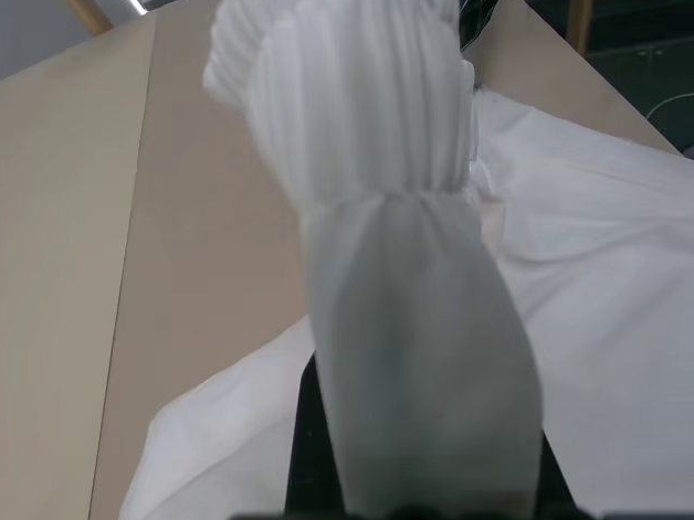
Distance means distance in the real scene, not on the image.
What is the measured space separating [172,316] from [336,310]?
0.237 meters

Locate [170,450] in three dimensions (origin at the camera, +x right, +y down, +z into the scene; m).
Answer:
(-0.092, 0.100, 0.225)

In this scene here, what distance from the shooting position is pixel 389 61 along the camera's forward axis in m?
0.070

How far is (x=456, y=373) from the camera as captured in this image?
6.5cm

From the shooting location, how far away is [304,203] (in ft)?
0.247

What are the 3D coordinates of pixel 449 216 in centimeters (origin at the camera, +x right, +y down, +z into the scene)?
(1.6, -0.7, 7.0)

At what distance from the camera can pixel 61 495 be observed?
24.1cm

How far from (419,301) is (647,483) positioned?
0.539 feet

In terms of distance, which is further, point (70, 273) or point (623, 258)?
point (70, 273)

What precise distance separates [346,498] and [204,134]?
1.271 ft

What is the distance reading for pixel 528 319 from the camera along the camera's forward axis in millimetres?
213

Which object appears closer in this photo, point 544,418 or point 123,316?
point 544,418

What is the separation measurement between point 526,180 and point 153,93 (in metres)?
0.412

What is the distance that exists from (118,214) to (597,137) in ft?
1.178

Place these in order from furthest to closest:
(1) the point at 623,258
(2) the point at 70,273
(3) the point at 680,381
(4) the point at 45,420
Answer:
(2) the point at 70,273 > (4) the point at 45,420 > (1) the point at 623,258 > (3) the point at 680,381

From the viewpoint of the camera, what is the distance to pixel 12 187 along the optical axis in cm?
45.7

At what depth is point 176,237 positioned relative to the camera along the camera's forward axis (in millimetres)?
320

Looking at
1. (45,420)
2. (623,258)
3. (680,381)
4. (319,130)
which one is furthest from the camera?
(45,420)

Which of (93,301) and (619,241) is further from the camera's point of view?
(93,301)

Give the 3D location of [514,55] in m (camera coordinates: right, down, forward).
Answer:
(0.123, -0.151, 0.318)

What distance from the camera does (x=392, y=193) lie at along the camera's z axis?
0.069 metres

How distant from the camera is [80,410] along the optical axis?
26.8cm
